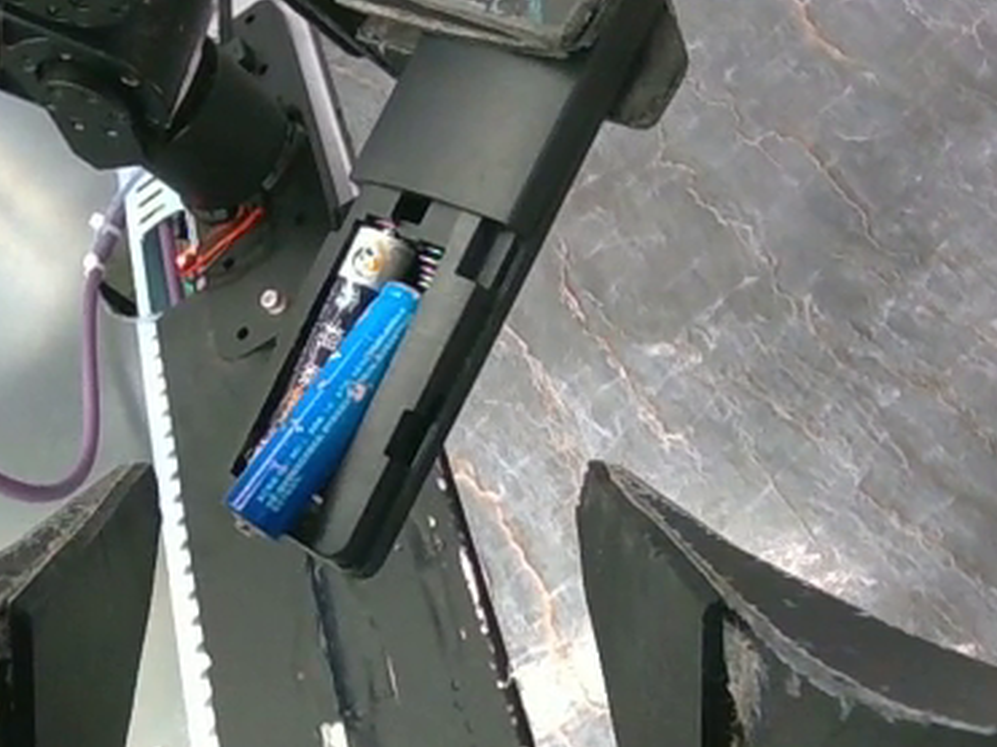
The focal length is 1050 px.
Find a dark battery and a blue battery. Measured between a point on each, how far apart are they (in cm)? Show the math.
Dark battery: pixel (374, 261), depth ≈ 16.3 cm
Blue battery: pixel (305, 450), depth ≈ 15.1 cm
Difference across the image ≈ 3.0 cm
Depth difference = 16.3 - 15.1 = 1.2 cm
Total distance = sqrt(difference across the image^2 + depth difference^2) = sqrt(3.0^2 + 1.2^2) = 3.2 cm
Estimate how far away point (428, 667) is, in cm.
35.2
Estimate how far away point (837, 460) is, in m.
0.308
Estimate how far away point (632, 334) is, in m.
0.360
